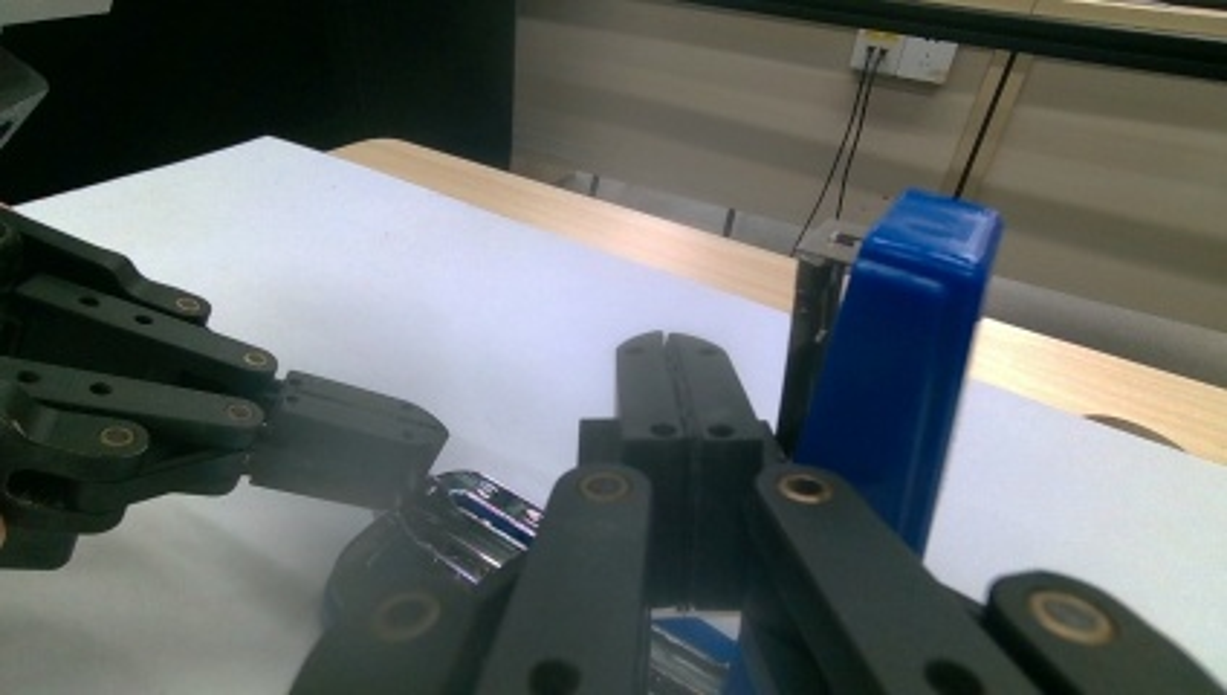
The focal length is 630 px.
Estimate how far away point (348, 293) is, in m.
0.293
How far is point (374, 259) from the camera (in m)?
0.321
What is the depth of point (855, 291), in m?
0.071
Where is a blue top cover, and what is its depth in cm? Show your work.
Pixel: (884, 403)
Endpoints: (827, 348), (959, 381)
Apparent size = sqrt((959 - 827)**2 + (381 - 348)**2) = 136 px
Real size ~ 1.5 cm
Distance = focal length * real size / apparent size = 630 * 1.5 / 136 = 6.9 cm
